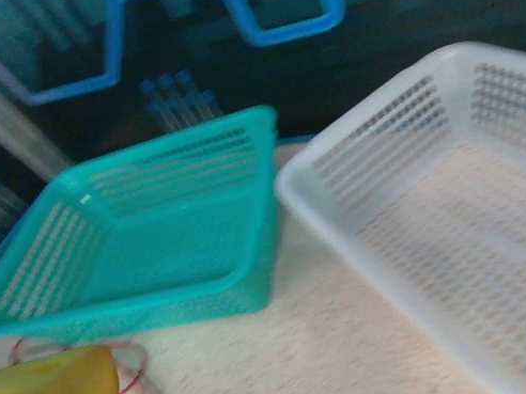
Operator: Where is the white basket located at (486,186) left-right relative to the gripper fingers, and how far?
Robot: 17.8cm to the right
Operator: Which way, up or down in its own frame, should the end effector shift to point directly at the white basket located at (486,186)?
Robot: down
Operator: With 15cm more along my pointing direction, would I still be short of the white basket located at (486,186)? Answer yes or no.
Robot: yes
